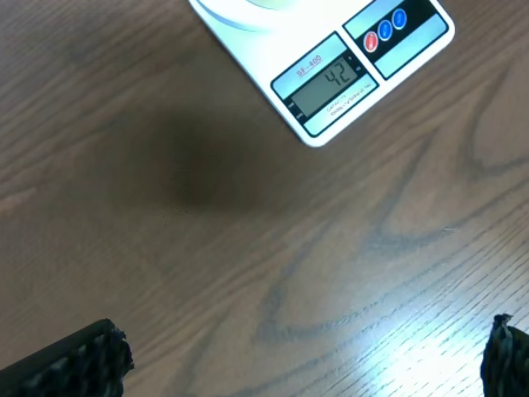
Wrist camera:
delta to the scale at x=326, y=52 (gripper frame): 0.015 metres to the right / 0.053 metres up / 0.251 metres forward
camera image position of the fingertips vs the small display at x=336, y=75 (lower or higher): lower
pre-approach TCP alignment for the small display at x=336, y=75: 0.023 metres to the right / 0.037 metres up
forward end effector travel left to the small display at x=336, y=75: 0.243 metres
